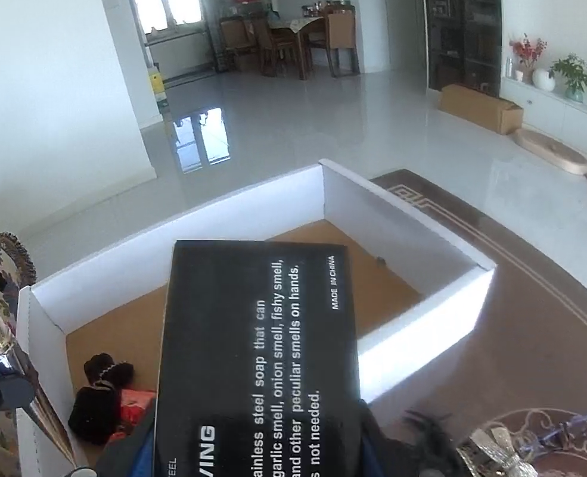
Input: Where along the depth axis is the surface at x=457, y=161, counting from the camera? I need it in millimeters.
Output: About 2109 millimeters.
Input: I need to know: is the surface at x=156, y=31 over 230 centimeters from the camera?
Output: Yes.
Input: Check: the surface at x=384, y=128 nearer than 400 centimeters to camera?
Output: Yes.
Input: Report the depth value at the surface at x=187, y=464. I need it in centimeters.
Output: About 8.0 centimeters.
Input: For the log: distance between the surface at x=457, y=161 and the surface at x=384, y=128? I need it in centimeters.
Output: About 66.3 centimeters.
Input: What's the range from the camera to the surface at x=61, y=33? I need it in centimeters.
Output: About 139.0 centimeters.
